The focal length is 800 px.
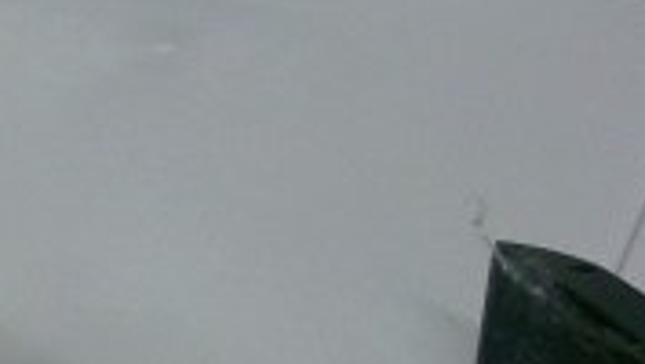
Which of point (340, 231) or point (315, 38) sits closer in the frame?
point (340, 231)

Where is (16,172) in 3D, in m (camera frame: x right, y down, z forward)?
(-0.061, -0.002, 0.152)

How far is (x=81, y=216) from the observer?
14.4 cm

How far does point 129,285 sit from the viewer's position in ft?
0.425

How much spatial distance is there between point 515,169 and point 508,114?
23 millimetres

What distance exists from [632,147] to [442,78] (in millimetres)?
45

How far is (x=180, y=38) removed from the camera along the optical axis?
0.211 m

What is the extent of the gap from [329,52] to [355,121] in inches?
1.37

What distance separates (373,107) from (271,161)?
0.034 metres

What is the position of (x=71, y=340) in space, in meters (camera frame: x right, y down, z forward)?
(-0.039, 0.025, 0.117)

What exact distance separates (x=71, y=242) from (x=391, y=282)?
0.056 meters

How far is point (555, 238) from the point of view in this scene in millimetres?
145

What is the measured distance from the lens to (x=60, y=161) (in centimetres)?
15.7

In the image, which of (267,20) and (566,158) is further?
(267,20)

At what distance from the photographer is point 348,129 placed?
0.592 ft

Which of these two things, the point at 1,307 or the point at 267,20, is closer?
the point at 1,307

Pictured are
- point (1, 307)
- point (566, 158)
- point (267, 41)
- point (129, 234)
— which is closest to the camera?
point (1, 307)

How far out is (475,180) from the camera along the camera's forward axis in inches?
6.58

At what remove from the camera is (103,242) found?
138mm

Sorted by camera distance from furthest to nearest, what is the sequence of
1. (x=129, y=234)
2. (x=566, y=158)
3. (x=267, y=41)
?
(x=267, y=41) > (x=566, y=158) > (x=129, y=234)

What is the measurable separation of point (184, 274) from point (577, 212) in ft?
0.236

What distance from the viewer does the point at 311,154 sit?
170 mm

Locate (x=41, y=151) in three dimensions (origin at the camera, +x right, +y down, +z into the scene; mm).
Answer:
(-59, -7, 160)
